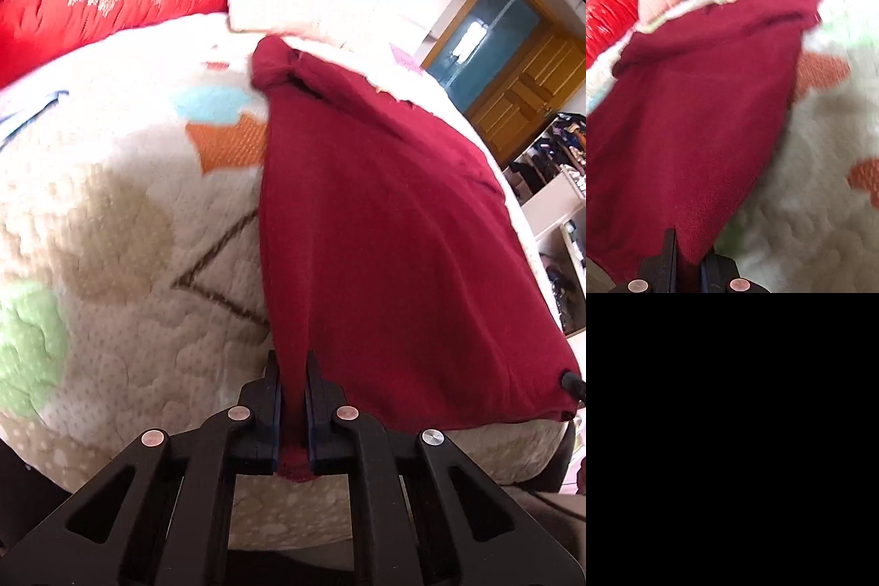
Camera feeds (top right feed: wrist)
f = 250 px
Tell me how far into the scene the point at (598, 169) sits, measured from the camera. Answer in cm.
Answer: It's about 25.3 centimeters away.
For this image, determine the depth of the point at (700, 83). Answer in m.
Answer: I'd estimate 0.270 meters.
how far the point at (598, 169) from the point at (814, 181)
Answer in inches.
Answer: About 8.8 inches apart.
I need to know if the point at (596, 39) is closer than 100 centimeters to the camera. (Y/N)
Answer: Y.
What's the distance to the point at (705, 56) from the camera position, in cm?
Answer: Depth: 31.9 centimeters.
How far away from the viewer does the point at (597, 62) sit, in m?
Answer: Approximately 0.721 meters.
